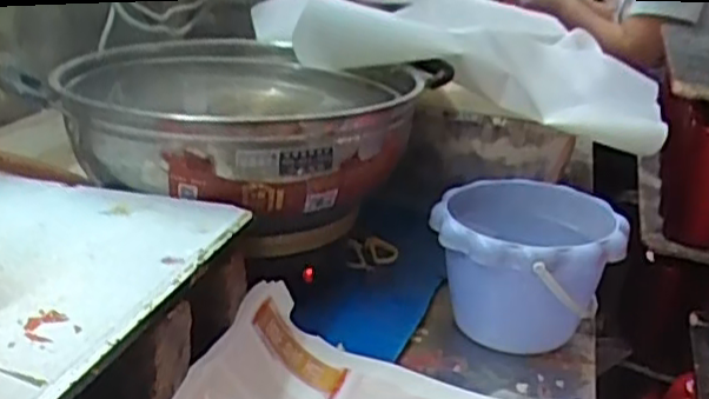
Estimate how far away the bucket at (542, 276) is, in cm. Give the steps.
Endpoints: (430, 228), (630, 228)
True span ≈ 17.4 cm
Span in the image = 630 - 430 = 200 px
Focal length ≈ 770 px
Distance from the camera = focal length * true span / span in the image = 770 * 17.4 / 200 = 67.0 cm
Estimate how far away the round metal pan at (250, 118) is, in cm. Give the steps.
Endpoints: (0, 80), (411, 126)
True span ≈ 39.6 cm
Span in the image = sqrt((411 - 0)^2 + (126 - 80)^2) = 414 px
Distance from the camera = focal length * true span / span in the image = 770 * 39.6 / 414 = 73.7 cm
